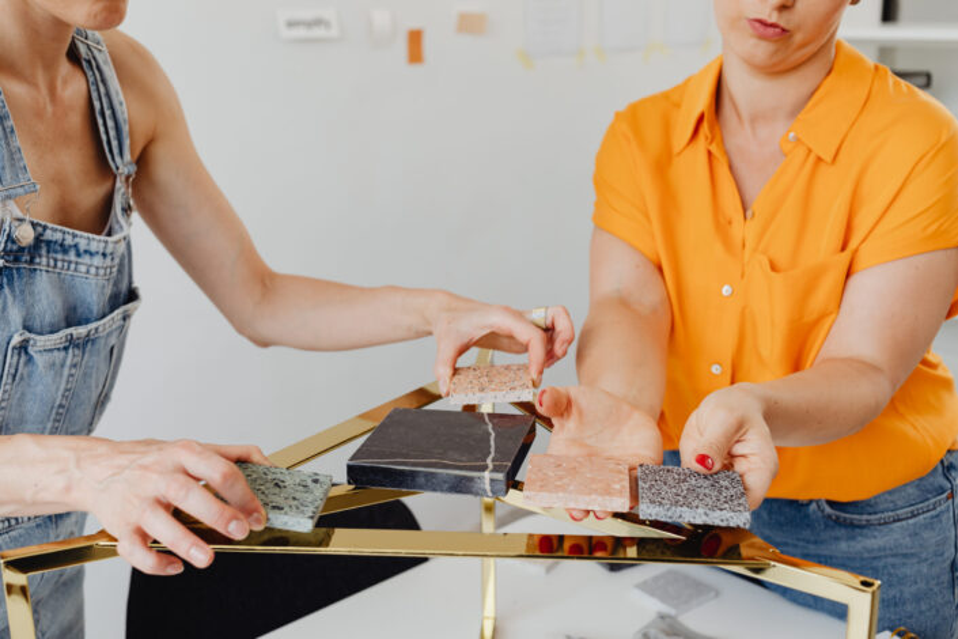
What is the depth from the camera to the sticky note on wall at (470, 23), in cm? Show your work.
Edges: (456, 23), (488, 23)
True size parallel to the image plane: about 9.2 cm
Size in pixels = 488 - 456 = 32 px
Focal length: about 930 px
Depth = focal length * true size / size in pixels = 930 * 9.2 / 32 = 267.4 cm
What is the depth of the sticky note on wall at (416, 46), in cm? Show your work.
Edges: (414, 28), (415, 65)
True size parallel to the image plane: about 10.2 cm
Size in pixels = sqrt((415 - 414)^2 + (65 - 28)^2) = 37 px
Depth = focal length * true size / size in pixels = 930 * 10.2 / 37 = 256.4 cm
